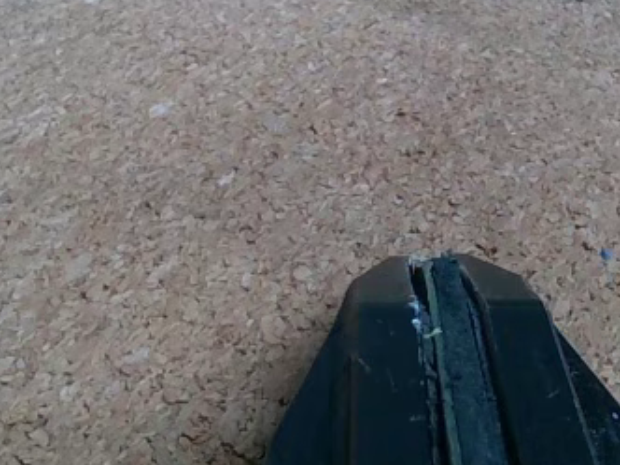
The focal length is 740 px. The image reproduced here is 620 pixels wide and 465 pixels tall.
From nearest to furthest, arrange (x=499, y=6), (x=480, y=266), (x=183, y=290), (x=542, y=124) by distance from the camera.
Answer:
(x=480, y=266)
(x=183, y=290)
(x=542, y=124)
(x=499, y=6)

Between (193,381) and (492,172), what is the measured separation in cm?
6.2

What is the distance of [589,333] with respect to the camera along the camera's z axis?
0.342ft

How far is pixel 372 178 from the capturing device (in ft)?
0.415

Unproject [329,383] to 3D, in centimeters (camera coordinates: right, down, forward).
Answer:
(0.2, 1.6, 7.6)

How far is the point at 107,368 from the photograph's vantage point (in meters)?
0.104

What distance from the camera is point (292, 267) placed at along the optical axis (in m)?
0.114

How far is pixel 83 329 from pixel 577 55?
10.9 cm

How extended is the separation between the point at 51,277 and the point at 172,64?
0.055m

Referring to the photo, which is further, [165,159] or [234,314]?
[165,159]

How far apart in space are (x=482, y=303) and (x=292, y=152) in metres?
0.061

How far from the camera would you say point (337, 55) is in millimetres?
150

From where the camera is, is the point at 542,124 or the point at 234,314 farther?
the point at 542,124

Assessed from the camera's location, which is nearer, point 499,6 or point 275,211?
point 275,211

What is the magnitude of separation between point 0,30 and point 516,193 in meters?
0.113

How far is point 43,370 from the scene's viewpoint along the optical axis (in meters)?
0.104

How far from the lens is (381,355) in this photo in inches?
2.82

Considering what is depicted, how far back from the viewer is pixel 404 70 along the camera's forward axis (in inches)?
5.76

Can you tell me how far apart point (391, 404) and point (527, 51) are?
106 millimetres

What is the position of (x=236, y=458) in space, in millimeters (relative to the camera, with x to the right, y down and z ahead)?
(-9, 29, 95)

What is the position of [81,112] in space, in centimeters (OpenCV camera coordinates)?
(-4.3, -2.3, 14.1)

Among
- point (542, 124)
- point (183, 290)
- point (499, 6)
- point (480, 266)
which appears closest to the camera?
point (480, 266)

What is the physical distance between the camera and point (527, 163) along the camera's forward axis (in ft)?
0.419
